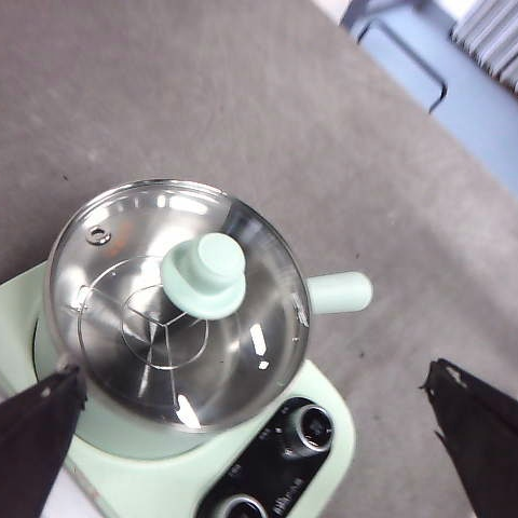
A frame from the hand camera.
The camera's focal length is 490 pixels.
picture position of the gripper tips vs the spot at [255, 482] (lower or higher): Higher.
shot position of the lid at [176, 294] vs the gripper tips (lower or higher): Higher.
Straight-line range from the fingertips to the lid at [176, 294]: 6 inches.
